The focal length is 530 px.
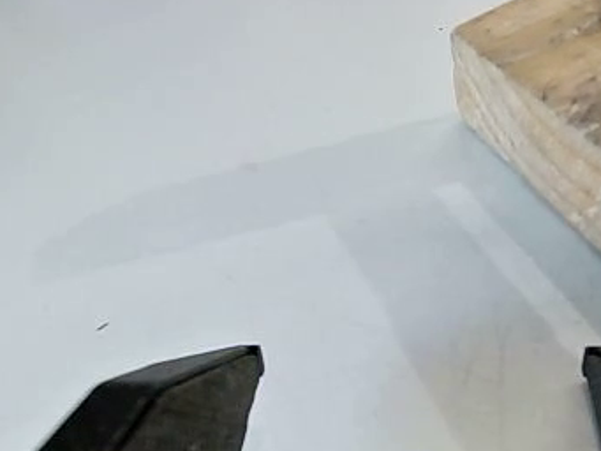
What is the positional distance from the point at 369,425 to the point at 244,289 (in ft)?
0.183

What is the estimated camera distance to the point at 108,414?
6.9 cm

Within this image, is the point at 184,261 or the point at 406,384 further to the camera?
the point at 184,261

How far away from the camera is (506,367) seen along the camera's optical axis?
99 mm

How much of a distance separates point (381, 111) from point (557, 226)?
0.257ft

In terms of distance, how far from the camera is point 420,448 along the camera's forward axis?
0.303 ft

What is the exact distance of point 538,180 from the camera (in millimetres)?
128

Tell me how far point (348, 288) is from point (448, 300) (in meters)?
0.026

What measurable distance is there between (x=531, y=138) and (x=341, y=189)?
5.7cm

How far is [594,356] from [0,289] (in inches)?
6.71

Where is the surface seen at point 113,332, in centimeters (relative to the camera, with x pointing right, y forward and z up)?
(-4.8, 15.0, -2.8)

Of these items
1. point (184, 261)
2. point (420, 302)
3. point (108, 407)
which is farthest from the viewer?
point (184, 261)

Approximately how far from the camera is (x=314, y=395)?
0.363ft

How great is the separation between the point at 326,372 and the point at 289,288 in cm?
3.0

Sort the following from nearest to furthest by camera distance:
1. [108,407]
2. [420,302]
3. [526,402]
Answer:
[108,407]
[526,402]
[420,302]

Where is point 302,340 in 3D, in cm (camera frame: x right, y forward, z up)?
(0.0, 12.3, -2.7)

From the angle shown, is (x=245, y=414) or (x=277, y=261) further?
(x=277, y=261)

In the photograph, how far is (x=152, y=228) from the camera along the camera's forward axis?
0.178 metres

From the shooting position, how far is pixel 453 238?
0.130m

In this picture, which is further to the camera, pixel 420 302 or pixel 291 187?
pixel 291 187

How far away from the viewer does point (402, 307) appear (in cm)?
12.0

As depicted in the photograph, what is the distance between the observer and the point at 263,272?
146 mm

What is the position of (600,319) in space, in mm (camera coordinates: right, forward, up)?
(61, 98, -18)
